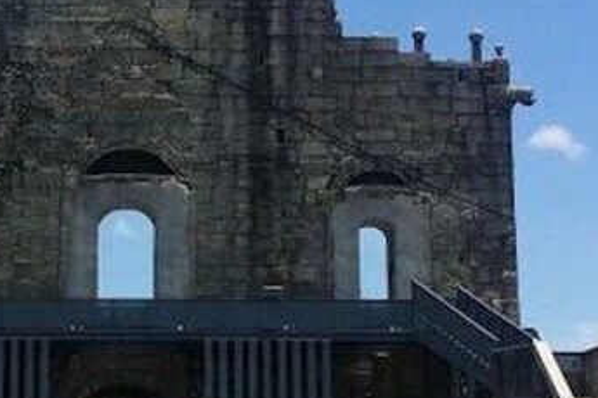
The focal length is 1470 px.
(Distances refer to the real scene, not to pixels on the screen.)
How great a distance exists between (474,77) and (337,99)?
11.1 feet

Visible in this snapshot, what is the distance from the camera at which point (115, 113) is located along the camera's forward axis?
113 feet

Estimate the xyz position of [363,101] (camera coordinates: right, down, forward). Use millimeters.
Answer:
(1524, -2342, 35390)

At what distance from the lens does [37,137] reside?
34.1m

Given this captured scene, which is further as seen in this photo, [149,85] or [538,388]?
[149,85]

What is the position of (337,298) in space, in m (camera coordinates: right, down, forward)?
(0.85, 2.24, 33.06)

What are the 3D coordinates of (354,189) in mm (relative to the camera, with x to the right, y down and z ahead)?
(1299, -223, 34787)

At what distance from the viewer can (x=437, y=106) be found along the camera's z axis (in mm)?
35527

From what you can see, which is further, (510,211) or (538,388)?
(510,211)

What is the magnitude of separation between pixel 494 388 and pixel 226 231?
8.77 meters

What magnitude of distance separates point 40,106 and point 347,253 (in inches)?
316

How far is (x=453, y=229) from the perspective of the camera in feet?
114

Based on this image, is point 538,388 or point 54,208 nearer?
point 538,388

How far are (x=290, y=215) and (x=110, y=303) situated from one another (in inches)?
231

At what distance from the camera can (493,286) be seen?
3458cm

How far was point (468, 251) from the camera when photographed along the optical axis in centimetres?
3468

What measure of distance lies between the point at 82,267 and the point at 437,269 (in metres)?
8.27

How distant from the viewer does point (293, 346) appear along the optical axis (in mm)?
30254

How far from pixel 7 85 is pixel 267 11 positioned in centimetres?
651

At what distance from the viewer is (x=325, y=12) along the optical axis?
1409 inches

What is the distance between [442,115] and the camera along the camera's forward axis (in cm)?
3550
